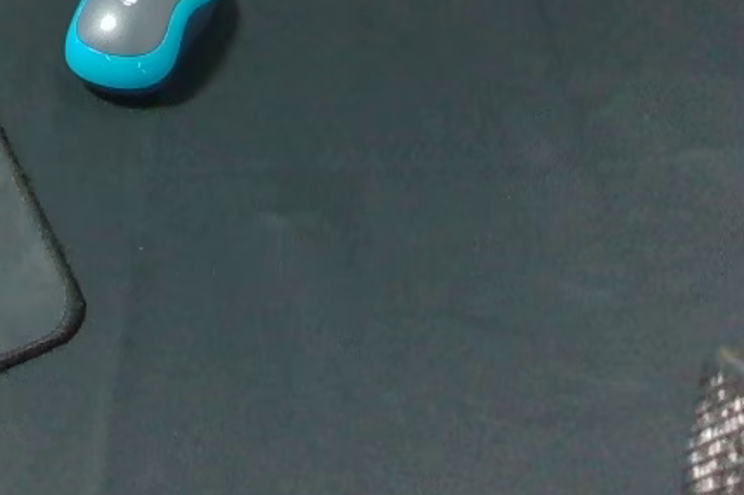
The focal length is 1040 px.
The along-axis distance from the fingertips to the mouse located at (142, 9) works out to 38.0 cm.
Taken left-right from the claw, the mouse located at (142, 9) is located 5.1 cm to the left.
